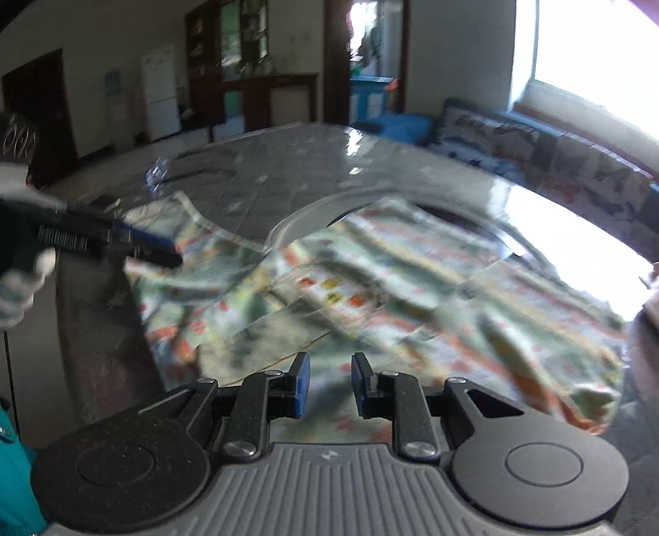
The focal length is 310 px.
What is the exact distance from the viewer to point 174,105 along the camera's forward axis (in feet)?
11.432

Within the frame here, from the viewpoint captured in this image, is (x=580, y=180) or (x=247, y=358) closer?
(x=247, y=358)

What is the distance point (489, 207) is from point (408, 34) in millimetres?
2098

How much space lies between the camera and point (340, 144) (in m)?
0.607

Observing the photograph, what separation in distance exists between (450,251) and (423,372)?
0.549 ft

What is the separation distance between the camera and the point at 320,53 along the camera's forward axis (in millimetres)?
2190

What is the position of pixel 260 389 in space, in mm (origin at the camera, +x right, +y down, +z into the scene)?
(-20, 30, 84)

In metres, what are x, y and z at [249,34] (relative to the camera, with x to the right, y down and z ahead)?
(-0.963, -3.022, 2.667)

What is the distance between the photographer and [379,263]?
0.940 ft

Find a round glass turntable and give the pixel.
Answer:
(313, 210)

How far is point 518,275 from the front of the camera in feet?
0.907

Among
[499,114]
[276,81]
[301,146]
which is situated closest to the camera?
[301,146]

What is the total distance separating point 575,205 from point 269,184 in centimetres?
163.9

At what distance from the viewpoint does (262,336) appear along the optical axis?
0.196 meters

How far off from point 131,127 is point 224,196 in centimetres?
464.7

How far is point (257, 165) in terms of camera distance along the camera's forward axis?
502mm

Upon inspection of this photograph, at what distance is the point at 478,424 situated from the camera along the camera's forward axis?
6.1cm

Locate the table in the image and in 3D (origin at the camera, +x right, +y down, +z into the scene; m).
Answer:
(263, 181), at (-0.101, -0.159, 0.441)

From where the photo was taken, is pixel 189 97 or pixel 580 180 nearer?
pixel 580 180
